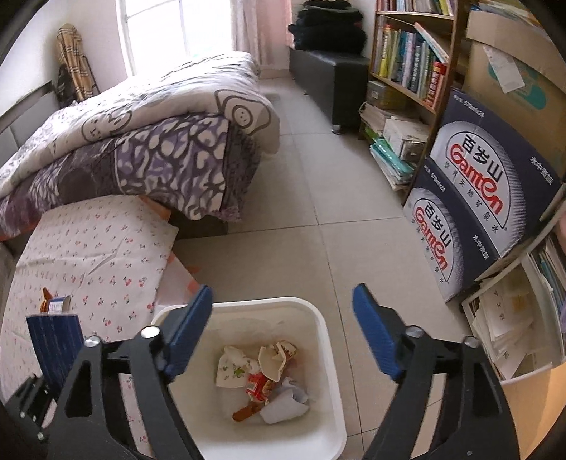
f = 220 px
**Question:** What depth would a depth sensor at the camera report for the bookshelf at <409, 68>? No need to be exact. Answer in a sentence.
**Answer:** In this image, the depth of the bookshelf at <409, 68> is roughly 537mm.

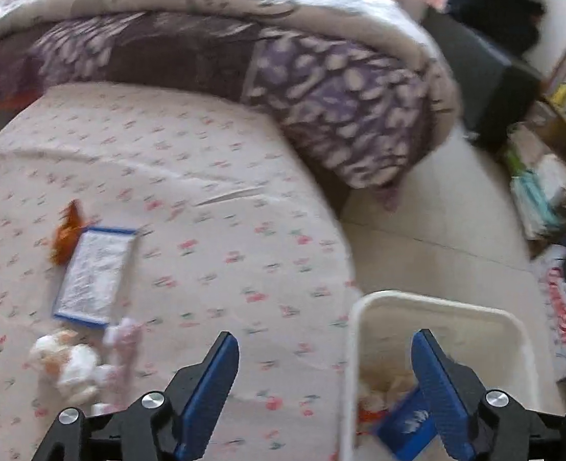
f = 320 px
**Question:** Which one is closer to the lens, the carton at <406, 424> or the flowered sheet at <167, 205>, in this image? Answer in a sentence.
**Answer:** Of the carton at <406, 424> and the flowered sheet at <167, 205>, the camera is closer to the carton.

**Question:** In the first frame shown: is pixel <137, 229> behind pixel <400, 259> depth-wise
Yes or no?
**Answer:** no

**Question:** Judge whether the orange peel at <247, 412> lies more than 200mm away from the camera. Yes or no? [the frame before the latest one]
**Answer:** yes

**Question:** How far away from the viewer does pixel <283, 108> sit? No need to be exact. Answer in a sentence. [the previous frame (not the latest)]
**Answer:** From where the picture was taken, pixel <283, 108> is about 1282mm away.

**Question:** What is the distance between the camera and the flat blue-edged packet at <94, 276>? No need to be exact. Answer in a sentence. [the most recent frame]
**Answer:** The flat blue-edged packet at <94, 276> appears at a camera distance of 226mm.

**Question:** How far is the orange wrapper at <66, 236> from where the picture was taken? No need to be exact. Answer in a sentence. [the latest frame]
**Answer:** Looking through the camera, the orange wrapper at <66, 236> is about 241mm away.

